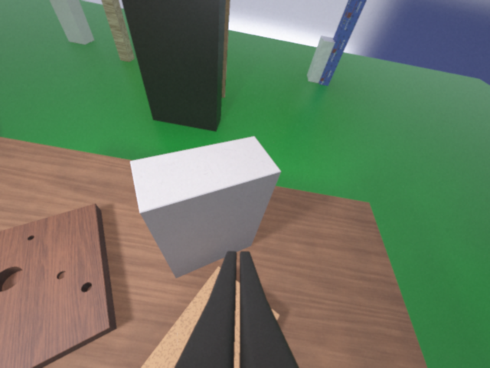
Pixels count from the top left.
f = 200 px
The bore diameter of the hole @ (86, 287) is 12 millimetres.
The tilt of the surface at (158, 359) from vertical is 90 deg.
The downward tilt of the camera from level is 50 deg.
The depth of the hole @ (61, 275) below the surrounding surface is 6 millimetres.
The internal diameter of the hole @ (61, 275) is 11 millimetres.
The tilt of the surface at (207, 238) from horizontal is 90 deg.
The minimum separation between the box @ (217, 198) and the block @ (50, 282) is 84 millimetres.
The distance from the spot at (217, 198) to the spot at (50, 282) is 268 millimetres.
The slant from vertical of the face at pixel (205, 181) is 90 deg.
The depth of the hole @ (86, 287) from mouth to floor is 17 millimetres.
